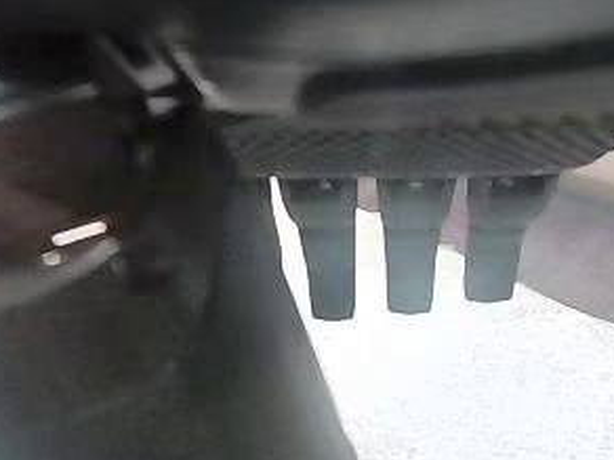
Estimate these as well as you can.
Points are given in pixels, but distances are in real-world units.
the spot at pixel (533,200) / the spot at pixel (270,164) distance: 1.9 inches
the spot at pixel (345,183) or the spot at pixel (219,72) in front: The spot at pixel (219,72)
depth reading for the spot at pixel (270,164): 3.2 inches
the spot at pixel (238,385) distance from the spot at pixel (219,72): 1.1 inches
the spot at pixel (137,93) camera distance: 2.4 inches
Euclidean distance the spot at pixel (249,171) to the spot at pixel (137,93): 0.9 inches
